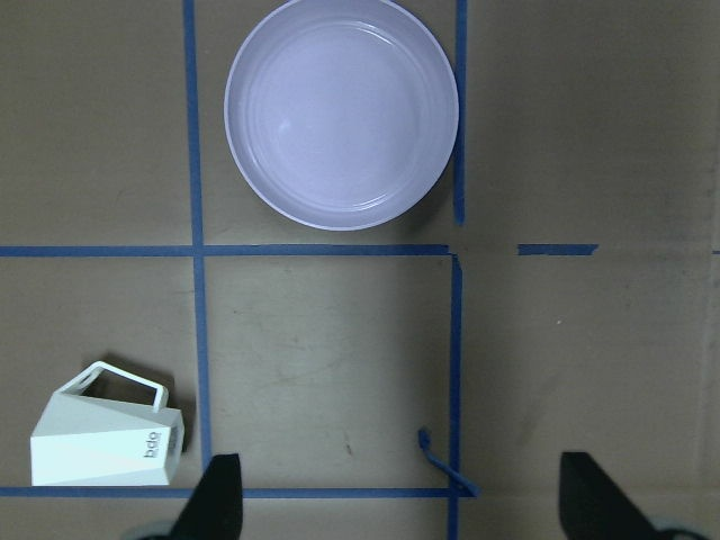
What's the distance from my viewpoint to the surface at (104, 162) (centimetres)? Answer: Approx. 47.4 cm.
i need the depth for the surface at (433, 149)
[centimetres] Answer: Approx. 46.1 cm.
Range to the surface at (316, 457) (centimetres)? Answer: Approx. 50.8 cm.
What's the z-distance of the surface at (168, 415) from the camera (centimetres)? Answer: Approx. 46.6 cm.
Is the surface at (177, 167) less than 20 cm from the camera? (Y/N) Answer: N.
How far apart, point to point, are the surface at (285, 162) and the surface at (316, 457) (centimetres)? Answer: Approx. 28.4 cm.
